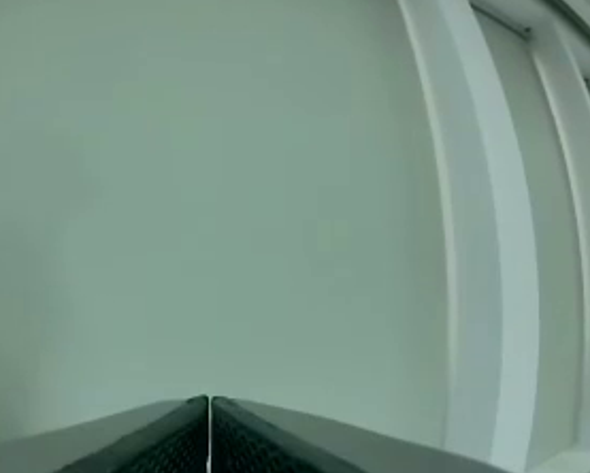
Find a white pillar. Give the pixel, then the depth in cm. (471,199), 92.2 cm
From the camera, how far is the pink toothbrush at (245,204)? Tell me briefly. I don't see any pink toothbrush in this image.
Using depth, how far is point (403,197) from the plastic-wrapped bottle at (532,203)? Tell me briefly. The camera can't see the plastic-wrapped bottle from here.
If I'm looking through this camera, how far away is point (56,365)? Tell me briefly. I'd estimate 50.1 cm.
